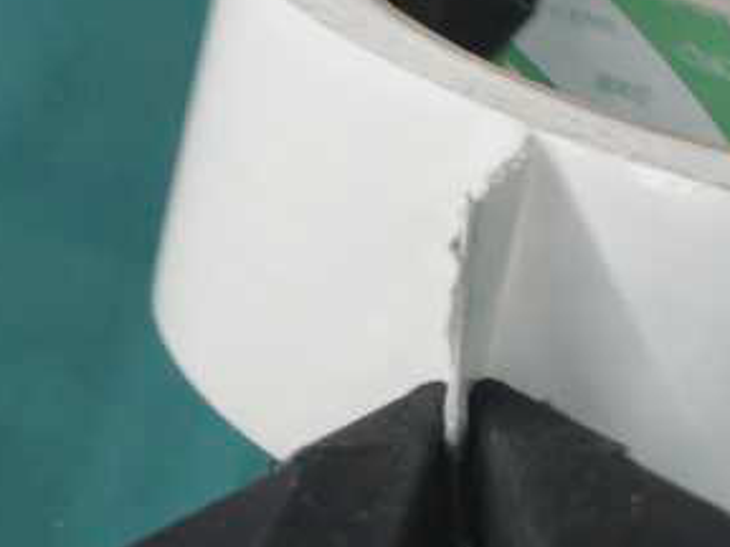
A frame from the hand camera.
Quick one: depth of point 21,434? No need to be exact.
15 inches.
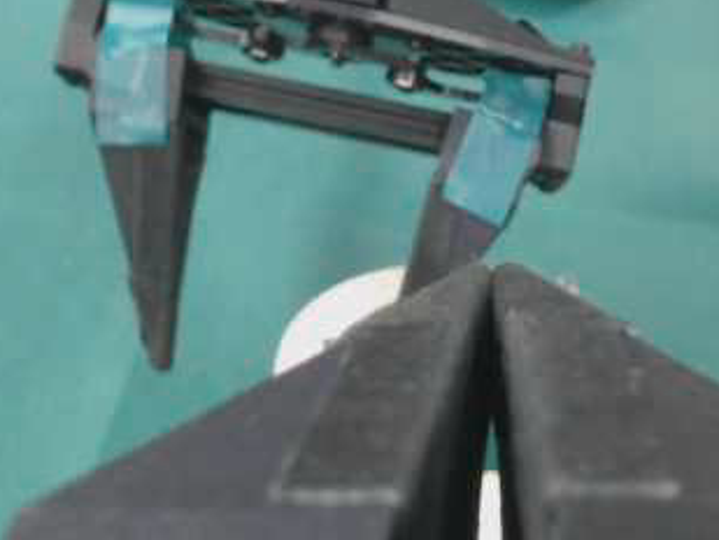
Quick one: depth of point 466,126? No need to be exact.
14 inches.
